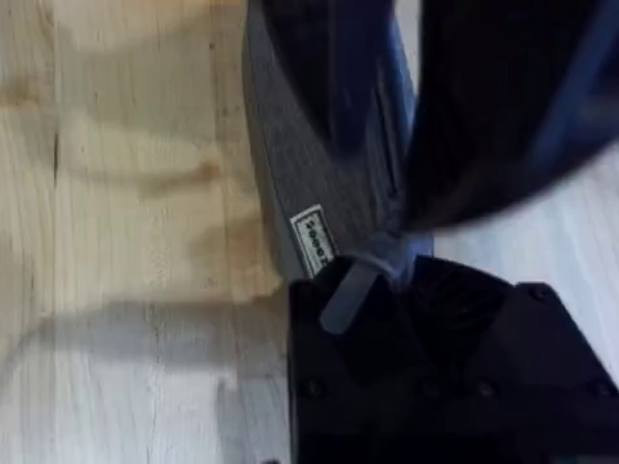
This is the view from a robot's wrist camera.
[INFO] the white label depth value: 8.3 in
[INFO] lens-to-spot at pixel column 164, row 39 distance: 11.4 in
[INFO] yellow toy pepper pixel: no yellow toy pepper in this image
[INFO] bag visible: YES
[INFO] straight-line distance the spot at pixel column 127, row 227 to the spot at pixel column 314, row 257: 4.5 in
